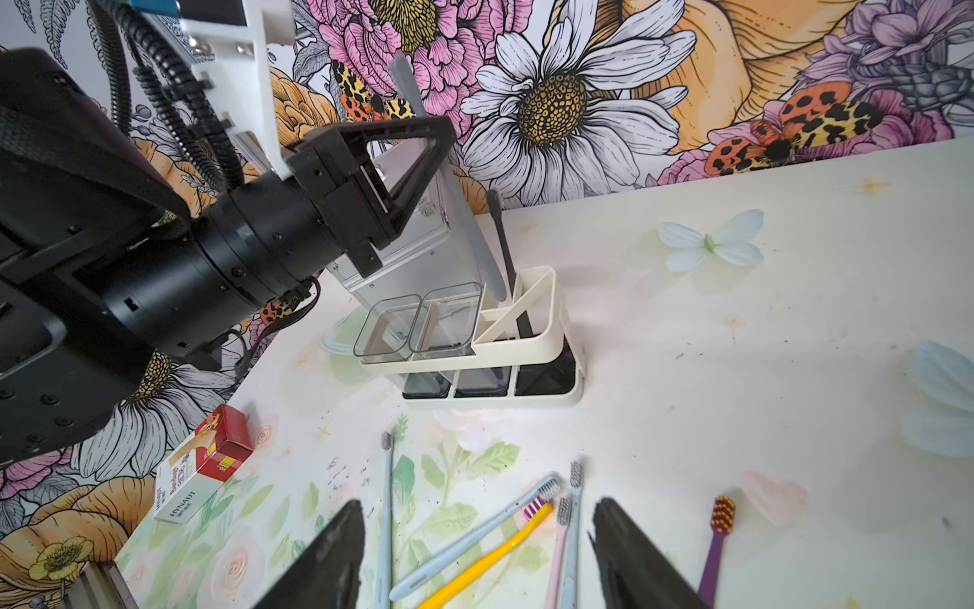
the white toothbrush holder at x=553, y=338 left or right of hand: right
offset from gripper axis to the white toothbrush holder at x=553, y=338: 6.1 cm to the right, 5.3 cm down
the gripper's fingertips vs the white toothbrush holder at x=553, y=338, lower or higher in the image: lower
